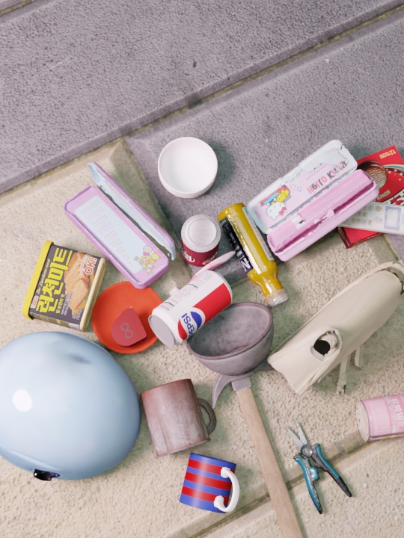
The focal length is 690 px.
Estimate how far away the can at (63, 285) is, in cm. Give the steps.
Opposite edges: (76, 250), (53, 323)
True size ≈ 12.7 cm
Size in the image = √((76 - 53)² + (323 - 250)²) = 77 px
Depth = focal length × true size / size in the image = 690 × 12.7 / 77 = 113.8 cm
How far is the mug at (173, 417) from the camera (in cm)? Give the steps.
Opposite edges: (171, 381), (190, 447)
True size ≈ 11.0 cm
Size in the image = √((190 - 171)² + (447 - 381)²) = 69 px
Depth = focal length × true size / size in the image = 690 × 11.0 / 69 = 110.0 cm
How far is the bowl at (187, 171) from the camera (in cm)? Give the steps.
Opposite edges: (187, 136), (187, 198)
True size ≈ 10.9 cm
Size in the image = 198 - 136 = 62 px
Depth = focal length × true size / size in the image = 690 × 10.9 / 62 = 121.3 cm
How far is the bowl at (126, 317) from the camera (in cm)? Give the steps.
Opposite edges: (126, 281), (126, 354)
True size ≈ 12.3 cm
Size in the image = 354 - 281 = 73 px
Depth = focal length × true size / size in the image = 690 × 12.3 / 73 = 116.3 cm
